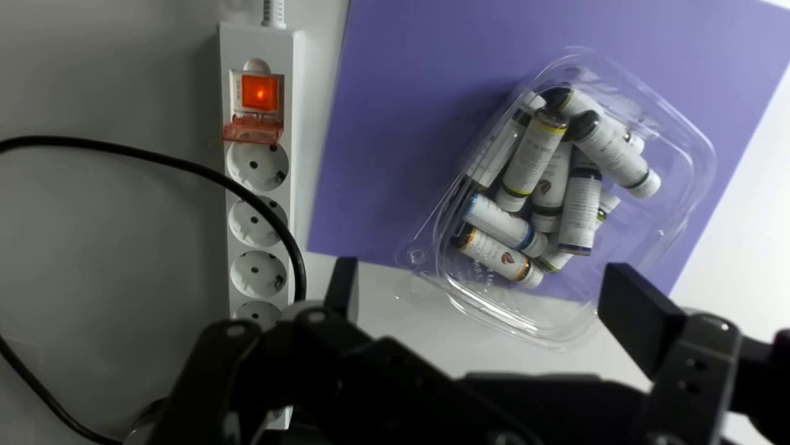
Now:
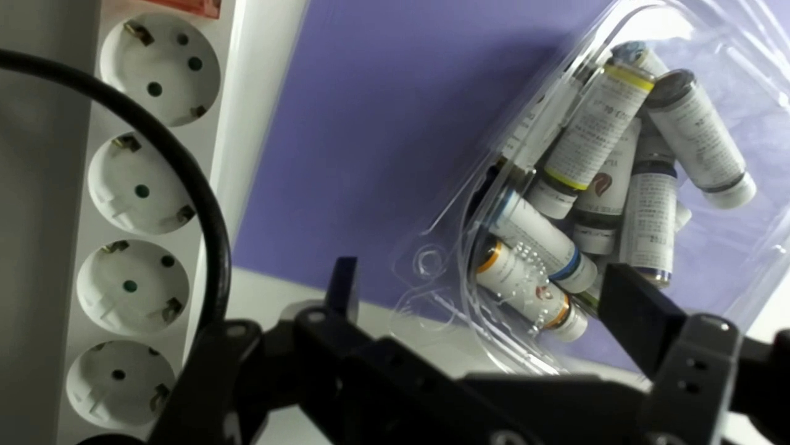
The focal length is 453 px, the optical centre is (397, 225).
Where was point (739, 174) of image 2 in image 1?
[641, 178]
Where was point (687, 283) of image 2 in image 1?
[631, 242]
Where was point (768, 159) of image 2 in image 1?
[698, 146]
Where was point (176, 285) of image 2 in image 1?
[278, 268]
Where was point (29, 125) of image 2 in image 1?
[190, 184]
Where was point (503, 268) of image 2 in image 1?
[477, 245]
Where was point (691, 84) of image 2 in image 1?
[595, 122]
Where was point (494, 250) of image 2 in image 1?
[470, 234]
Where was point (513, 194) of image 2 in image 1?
[480, 198]
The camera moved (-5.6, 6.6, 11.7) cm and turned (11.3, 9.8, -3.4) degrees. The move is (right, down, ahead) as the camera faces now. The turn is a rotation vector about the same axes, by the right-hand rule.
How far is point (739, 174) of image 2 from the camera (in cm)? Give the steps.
Same point in image 1: (641, 178)
Lens distortion: small
With the camera's turn undone = (641, 178) rotated by (-11.3, -9.8, 3.4) degrees = (548, 279)
Parallax in x = 548 - 739 = -191 px
Pixels from centre = 548 - 397 = 151 px
Depth = (focal length * move right - pixels from centre * move ahead) / parallax = (453 * (-5.6) - 151 * 11.7) / (-191) = (-2536.8 - 1766.7) / (-191) = -4303.5 / (-191) = 22.5 cm
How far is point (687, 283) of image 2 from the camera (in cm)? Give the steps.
Same point in image 1: (631, 242)
Lens distortion: small
With the camera's turn undone = (631, 242) rotated by (-11.3, -9.8, 3.4) degrees = (541, 340)
Parallax in x = 541 - 687 = -146 px
Pixels from centre = 541 - 397 = 144 px
Depth = (focal length * move right - pixels from centre * move ahead) / parallax = (453 * (-5.6) - 144 * 11.7) / (-146) = (-2536.8 - 1684.8) / (-146) = -4221.6 / (-146) = 28.9 cm
